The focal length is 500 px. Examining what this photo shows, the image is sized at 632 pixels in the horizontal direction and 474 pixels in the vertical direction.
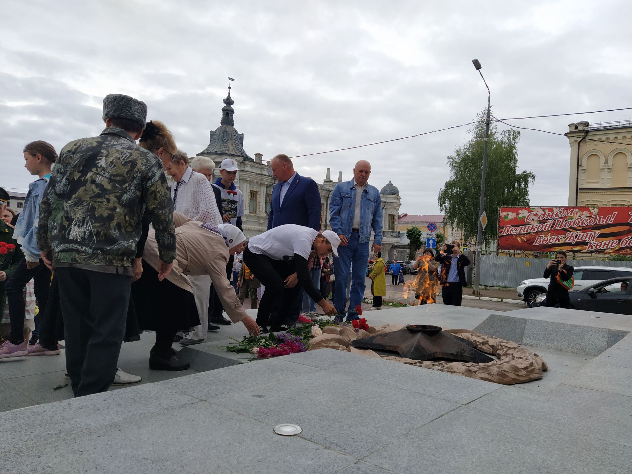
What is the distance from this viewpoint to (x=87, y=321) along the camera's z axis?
287cm

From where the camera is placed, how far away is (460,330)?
5188 millimetres

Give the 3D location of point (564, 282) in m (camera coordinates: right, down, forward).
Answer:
(5.20, 0.95, 10.37)

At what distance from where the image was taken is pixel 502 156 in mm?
33375

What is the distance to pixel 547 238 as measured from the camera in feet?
82.8

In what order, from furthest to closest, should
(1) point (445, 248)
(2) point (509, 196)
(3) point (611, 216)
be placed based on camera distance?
(2) point (509, 196) → (3) point (611, 216) → (1) point (445, 248)

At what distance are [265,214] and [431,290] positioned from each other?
3628 cm

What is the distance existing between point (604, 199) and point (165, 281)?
128 ft

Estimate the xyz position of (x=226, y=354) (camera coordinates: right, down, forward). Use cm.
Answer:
(-69, 90, 381)

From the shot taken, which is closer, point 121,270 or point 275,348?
point 121,270

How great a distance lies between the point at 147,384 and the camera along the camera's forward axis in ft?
7.92

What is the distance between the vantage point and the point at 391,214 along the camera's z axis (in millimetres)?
65375

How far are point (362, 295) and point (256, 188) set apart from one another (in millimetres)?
39860

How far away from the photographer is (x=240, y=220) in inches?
263

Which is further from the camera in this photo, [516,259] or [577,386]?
[516,259]

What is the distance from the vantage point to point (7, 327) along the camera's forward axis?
16.4 ft

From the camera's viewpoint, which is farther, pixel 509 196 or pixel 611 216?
pixel 509 196

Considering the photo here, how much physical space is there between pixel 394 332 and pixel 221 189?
3.04 metres

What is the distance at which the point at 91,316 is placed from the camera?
9.47 feet

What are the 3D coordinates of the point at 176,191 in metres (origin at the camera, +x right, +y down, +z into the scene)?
(-1.36, -0.45, 4.82)

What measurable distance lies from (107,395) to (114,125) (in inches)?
64.7

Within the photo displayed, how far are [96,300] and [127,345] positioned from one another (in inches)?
85.9

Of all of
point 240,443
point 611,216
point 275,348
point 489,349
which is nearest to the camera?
point 240,443
